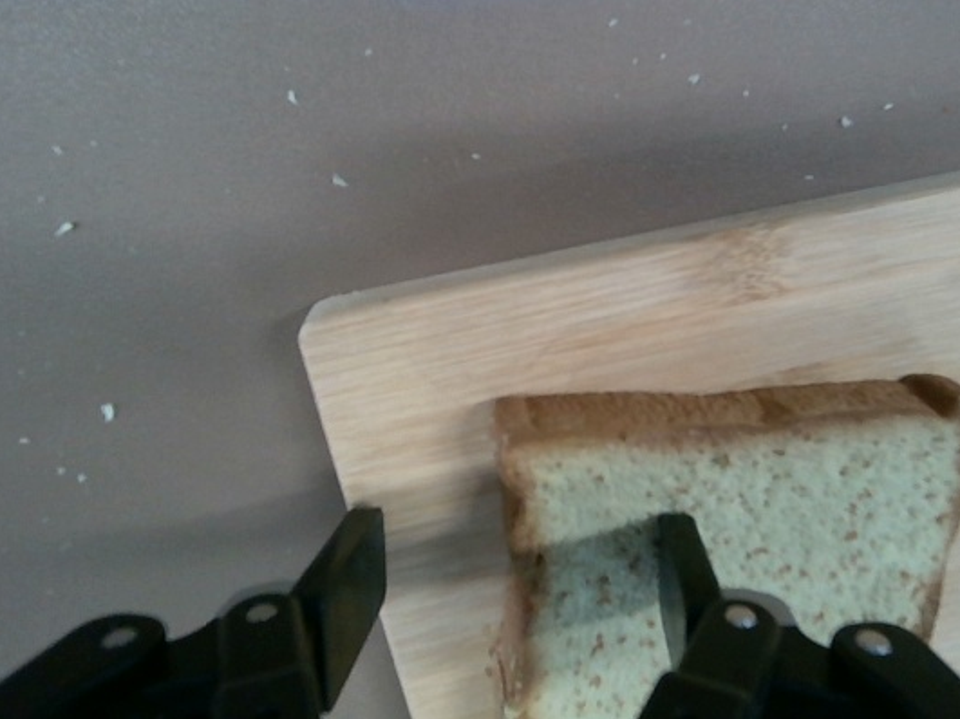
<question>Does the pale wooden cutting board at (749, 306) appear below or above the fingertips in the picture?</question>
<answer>above</answer>
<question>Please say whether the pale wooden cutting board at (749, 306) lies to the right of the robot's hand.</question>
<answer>yep</answer>
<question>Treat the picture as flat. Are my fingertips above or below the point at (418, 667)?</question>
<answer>above</answer>
